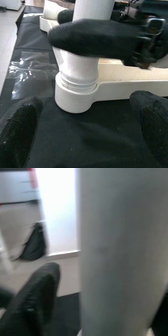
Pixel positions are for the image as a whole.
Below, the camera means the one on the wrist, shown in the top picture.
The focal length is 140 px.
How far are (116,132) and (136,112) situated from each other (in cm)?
8.9

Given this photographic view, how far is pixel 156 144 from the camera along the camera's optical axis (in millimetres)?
70

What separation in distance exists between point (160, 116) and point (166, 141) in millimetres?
11

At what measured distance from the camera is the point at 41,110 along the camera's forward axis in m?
0.095

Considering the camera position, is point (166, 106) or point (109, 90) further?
point (109, 90)

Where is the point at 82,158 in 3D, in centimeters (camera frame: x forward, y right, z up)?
(13.7, -0.2, -7.2)

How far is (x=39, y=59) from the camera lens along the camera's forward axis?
0.908 feet

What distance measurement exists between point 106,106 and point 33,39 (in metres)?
0.260

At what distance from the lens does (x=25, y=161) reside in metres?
0.065

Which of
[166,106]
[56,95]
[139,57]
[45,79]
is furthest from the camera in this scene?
[45,79]

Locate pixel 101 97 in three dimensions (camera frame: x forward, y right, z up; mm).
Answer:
(192, 23, -18)

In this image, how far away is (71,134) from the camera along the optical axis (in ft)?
0.506

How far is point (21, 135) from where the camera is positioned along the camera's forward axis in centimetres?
6.4

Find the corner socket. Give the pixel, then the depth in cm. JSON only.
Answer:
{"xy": [75, 96], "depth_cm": 16.0}

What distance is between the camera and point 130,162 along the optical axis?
0.144 metres

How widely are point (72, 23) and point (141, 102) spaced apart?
0.062 metres

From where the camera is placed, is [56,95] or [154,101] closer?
[154,101]

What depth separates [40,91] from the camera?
0.198 metres
